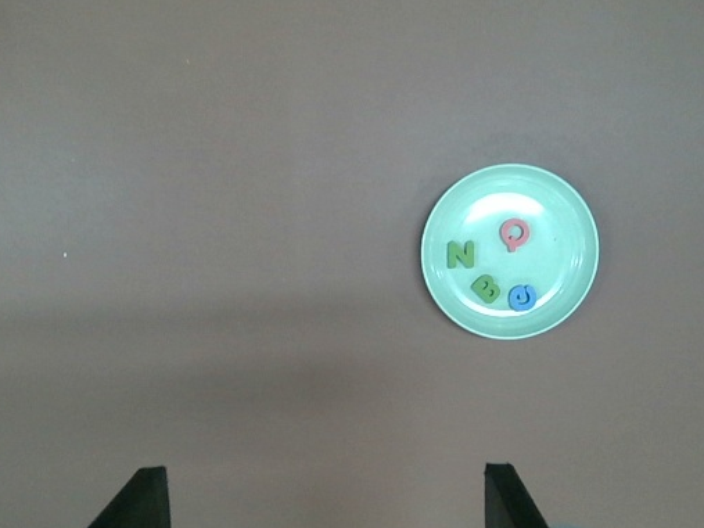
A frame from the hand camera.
<question>Measure the spot at <581, 469> to the spot at <416, 175>, straight line. Use centimeters. Digits only.</question>
<answer>40.6</answer>
<question>camera to the spot at <582, 521> distance pls
Use centimeters. Digits only.</question>
<answer>63.8</answer>
<question>The spot at <111, 137>: less than 100 cm from camera? Answer yes or no.</question>
<answer>yes</answer>
